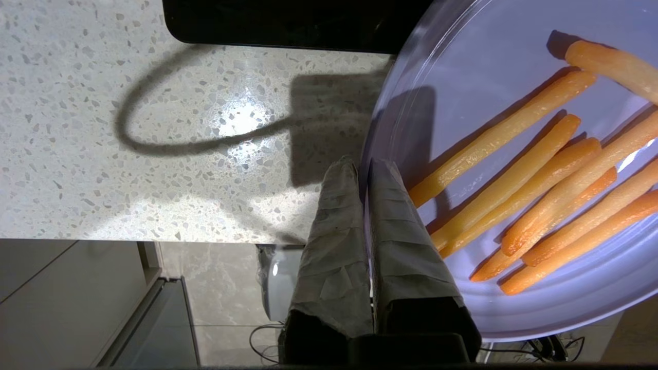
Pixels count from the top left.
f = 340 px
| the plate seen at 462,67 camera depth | 0.130 metres. |
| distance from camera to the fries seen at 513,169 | 0.150 metres. |
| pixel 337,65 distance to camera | 0.144 metres. |
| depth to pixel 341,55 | 0.142 metres. |
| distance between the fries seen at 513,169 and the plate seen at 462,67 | 0.053 metres. |
